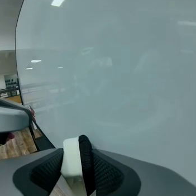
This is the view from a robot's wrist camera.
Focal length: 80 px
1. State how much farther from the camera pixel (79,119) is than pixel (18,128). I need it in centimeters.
~7.4cm.
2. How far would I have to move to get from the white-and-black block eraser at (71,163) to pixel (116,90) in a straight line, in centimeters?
~9.8cm.
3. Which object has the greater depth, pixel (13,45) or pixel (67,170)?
Pixel (13,45).
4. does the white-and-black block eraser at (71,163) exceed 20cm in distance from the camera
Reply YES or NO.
NO.
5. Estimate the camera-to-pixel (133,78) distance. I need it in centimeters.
~8.0cm.
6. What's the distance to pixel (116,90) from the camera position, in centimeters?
~9.3cm.
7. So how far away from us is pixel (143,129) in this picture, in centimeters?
~8.0cm.
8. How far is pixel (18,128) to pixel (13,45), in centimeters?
~293.3cm.
